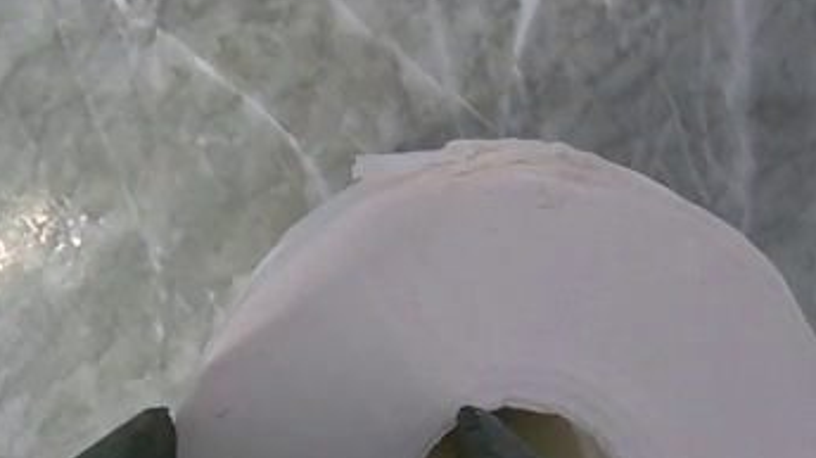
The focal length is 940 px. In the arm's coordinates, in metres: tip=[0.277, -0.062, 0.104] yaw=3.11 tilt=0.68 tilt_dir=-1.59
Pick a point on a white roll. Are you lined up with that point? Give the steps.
White roll: pixel (487, 274)
Spot straight below the gripper: (312, 433)
Error right in the image ≈ 0.026 m
Error up in the image ≈ 0.027 m
Image right, in the arm's axes = (cos(yaw), sin(yaw)) = (cos(3.11), sin(3.11)) = (-1.000, 0.032)
Image up, in the arm's axes = (-sin(yaw), cos(yaw)) = (-0.032, -1.000)
Move = error right × image right + error up × image up = 0.026 × (-1.000, 0.032) + 0.027 × (-0.032, -1.000) = (-0.027, -0.026) m
Goal = tip + move = (0.277, -0.062) + (-0.027, -0.026) = (0.250, -0.088) m
Distance to move = √((-0.027)² + (-0.026)²) = 0.037 m
Lined up (within 0.02 m)? 0.037 ≥ 0.02, so no
